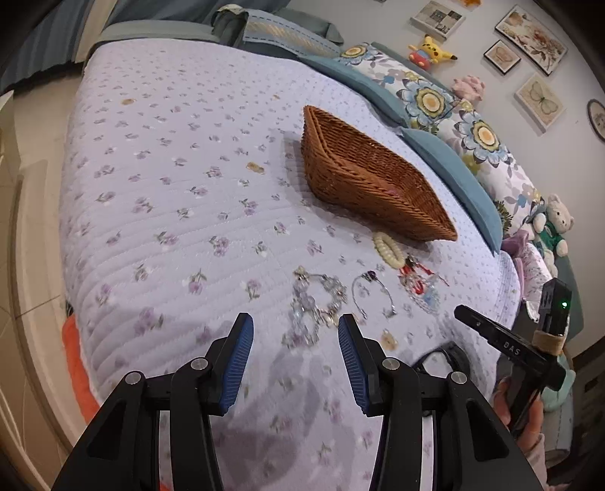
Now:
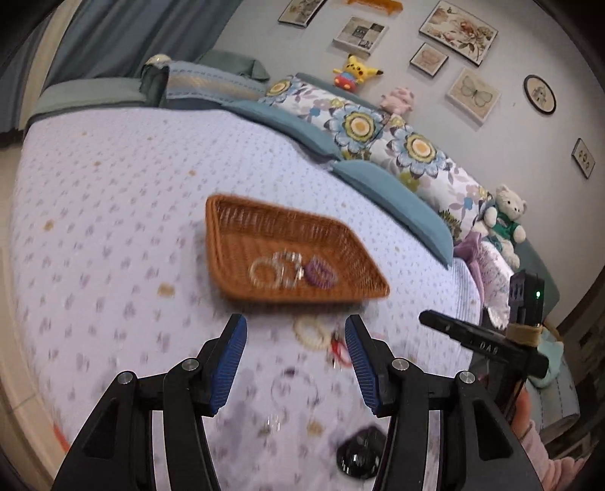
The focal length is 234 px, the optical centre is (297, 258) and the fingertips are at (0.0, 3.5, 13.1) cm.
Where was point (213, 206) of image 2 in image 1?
[311, 111]
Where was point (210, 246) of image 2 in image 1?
[309, 137]
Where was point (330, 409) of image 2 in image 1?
[402, 327]
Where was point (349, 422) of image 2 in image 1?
[417, 347]
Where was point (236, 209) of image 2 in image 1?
[328, 124]
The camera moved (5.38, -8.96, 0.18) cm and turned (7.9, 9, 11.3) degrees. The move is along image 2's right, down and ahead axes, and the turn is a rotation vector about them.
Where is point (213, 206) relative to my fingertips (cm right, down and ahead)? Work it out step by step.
Same point in image 1: (311, 111)
Lens distortion: too large to triangulate
Estimated depth ≈ 30.4 cm
Right of the camera ≈ -11.8 cm
Down from the camera ≈ -7.2 cm
From the fingertips = (right, down, depth) - fingertips = (-11.8, -7.2, 30.4) - (0.0, 3.5, 13.1) = (-11.8, -10.7, 17.3) cm
Between the fingers? no
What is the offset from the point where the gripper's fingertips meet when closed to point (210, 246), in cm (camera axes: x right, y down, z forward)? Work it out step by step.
Same point in image 1: (309, 137)
Lens distortion: too large to triangulate
Estimated depth ≈ 24.9 cm
Right of the camera ≈ -9.8 cm
Down from the camera ≈ -1.4 cm
From the fingertips = (right, down, depth) - fingertips = (-9.8, -1.4, 24.9) - (0.0, 3.5, 13.1) = (-9.8, -4.9, 11.8) cm
Between the fingers? no
